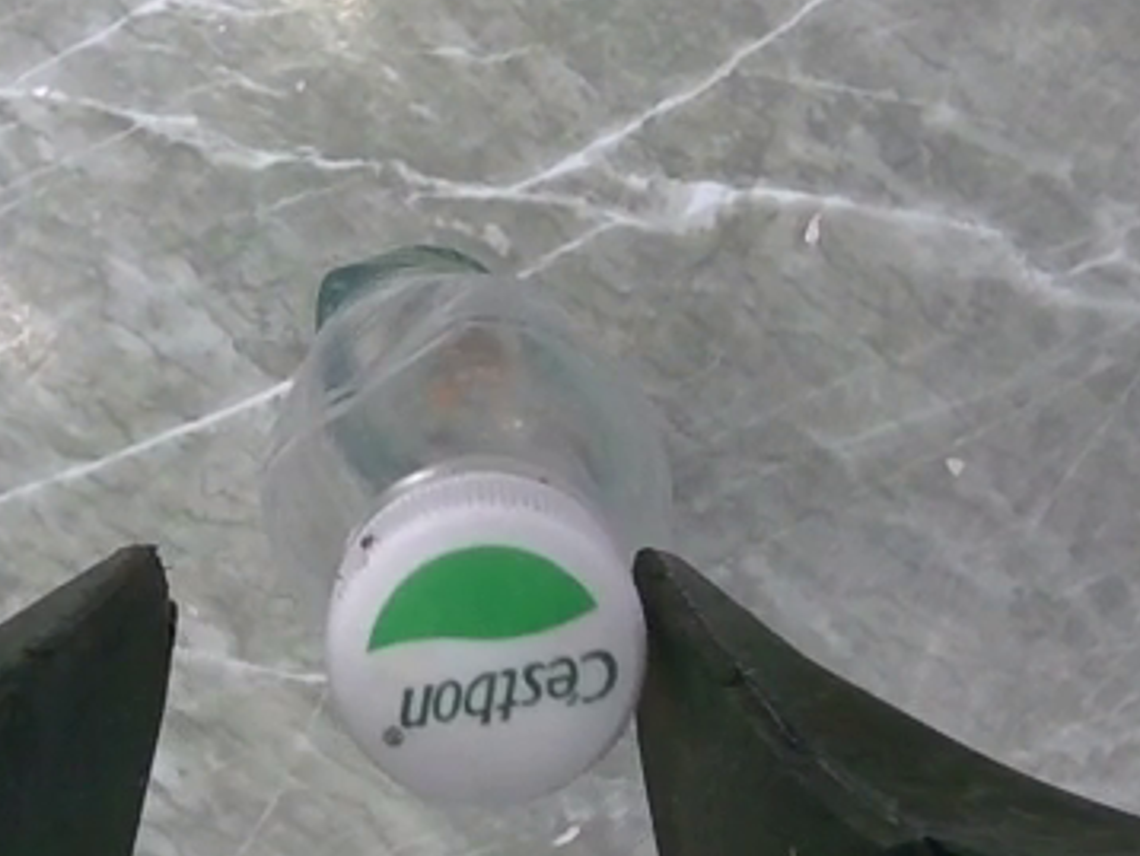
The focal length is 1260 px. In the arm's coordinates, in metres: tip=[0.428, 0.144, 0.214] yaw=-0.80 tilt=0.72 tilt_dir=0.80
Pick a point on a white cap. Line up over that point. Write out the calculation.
White cap: pixel (488, 631)
Where the gripper would land: (393, 580)
Gap right in the image: about 0.012 m
Gap up in the image: about 0.004 m
Image right, in the arm's axes = (cos(yaw), sin(yaw)) = (cos(-0.80), sin(-0.80)) = (0.697, -0.717)
Image up, in the arm's axes = (-sin(yaw), cos(yaw)) = (0.717, 0.697)
Move = gap right * image right + gap up * image up = 0.012 * (0.697, -0.717) + 0.004 * (0.717, 0.697) = (0.011, -0.006) m
Target = tip + move = (0.428, 0.144) + (0.011, -0.006) = (0.439, 0.138) m
Distance to move = sqrt(0.011^2 + (-0.006)^2) = 0.013 m
Lined up before the move (within 0.02 m)? 0.013 < 0.02, so yes
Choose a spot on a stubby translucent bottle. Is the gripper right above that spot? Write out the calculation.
Stubby translucent bottle: pixel (466, 466)
Where the gripper would land: (393, 580)
Gap right in the image: about 0.010 m
Gap up in the image: about 0.019 m
Image right, in the arm's axes = (cos(yaw), sin(yaw)) = (cos(-0.80), sin(-0.80)) = (0.697, -0.717)
Image up, in the arm's axes = (-sin(yaw), cos(yaw)) = (0.717, 0.697)
Move = gap right * image right + gap up * image up = 0.010 * (0.697, -0.717) + 0.019 * (0.717, 0.697) = (0.021, 0.006) m
Target = tip + move = (0.428, 0.144) + (0.021, 0.006) = (0.449, 0.150) m
Distance to move = sqrt(0.021^2 + 0.006^2) = 0.022 m
Lined up (within 0.02 m)? 0.022 >= 0.02, so no
